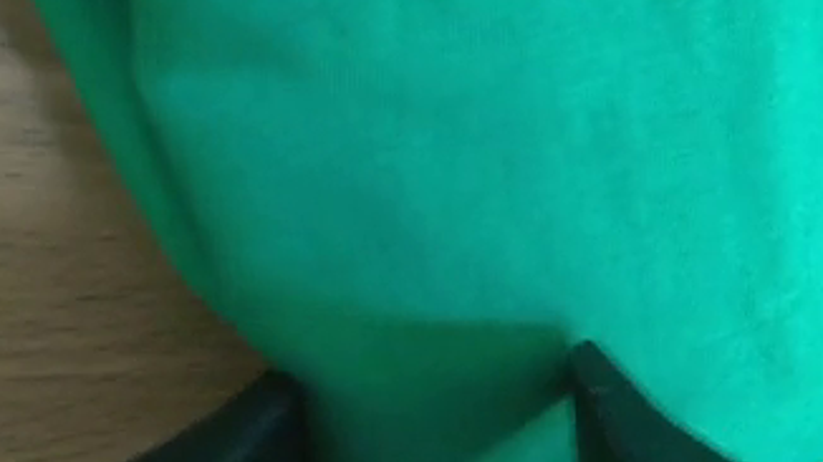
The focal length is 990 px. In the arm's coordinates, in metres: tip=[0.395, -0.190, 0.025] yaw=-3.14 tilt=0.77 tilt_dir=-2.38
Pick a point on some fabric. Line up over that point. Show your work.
Fabric: at (713, 1)
Spot straight below the gripper: (448, 351)
Error right in the image ≈ 0.055 m
Error up in the image ≈ 0.047 m
Image right, in the arm's axes = (cos(yaw), sin(yaw)) = (cos(-3.14), sin(-3.14)) = (-1.000, -0.002)
Image up, in the arm's axes = (-sin(yaw), cos(yaw)) = (0.002, -1.000)
Move = error right × image right + error up × image up = 0.055 × (-1.000, -0.002) + 0.047 × (0.002, -1.000) = (-0.055, -0.047) m
Target = tip + move = (0.395, -0.190) + (-0.055, -0.047) = (0.340, -0.237) m
Distance to move = √((-0.055)² + (-0.047)²) = 0.072 m
Lined up already (within 0.02 m)? 0.072 ≥ 0.02, so no
